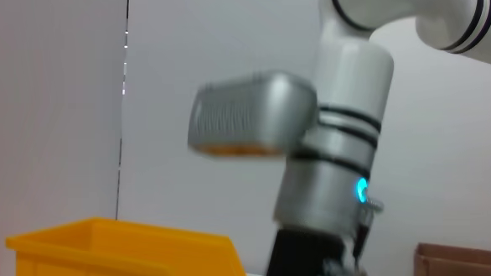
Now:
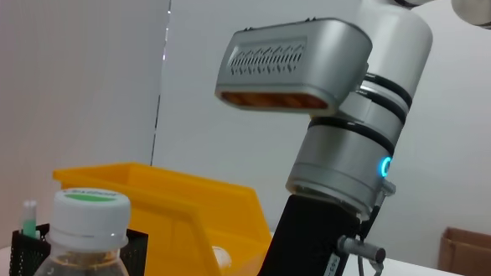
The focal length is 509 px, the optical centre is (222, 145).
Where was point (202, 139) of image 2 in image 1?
[169, 181]
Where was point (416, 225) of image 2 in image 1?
[388, 243]
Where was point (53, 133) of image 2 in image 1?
[6, 192]
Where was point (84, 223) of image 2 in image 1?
out of view
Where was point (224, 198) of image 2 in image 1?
[198, 250]
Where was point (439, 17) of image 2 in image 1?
[392, 38]
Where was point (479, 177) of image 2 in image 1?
[445, 191]
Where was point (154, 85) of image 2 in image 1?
[115, 129]
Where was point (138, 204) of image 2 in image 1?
[104, 270]
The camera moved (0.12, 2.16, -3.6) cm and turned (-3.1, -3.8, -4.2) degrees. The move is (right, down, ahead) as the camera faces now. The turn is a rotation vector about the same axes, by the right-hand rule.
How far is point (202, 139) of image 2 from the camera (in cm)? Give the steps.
In image 1: (169, 181)
Lens distortion: small
With the camera's turn undone = (169, 181) rotated by (3.1, 3.8, 4.2) degrees = (202, 151)
Shift in y = 151 - 139 = 12 px
Pixels from centre = 151 - 145 = 6 px
Depth = (focal length · move down - pixels from centre · move ahead) / shift = (509 · 2.16 - 6 · (-3.6)) / 12 = (1099.44 - (-21.6)) / 12 = 1121.04 / 12 = 93.4 cm
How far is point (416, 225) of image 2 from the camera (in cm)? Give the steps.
In image 1: (388, 243)
Lens distortion: small
With the camera's turn undone = (388, 243) rotated by (3.1, 3.8, 4.2) degrees = (418, 230)
Shift in y = 230 - 225 = 5 px, too small to triangulate
Estimated depth ≈ 263.6 cm
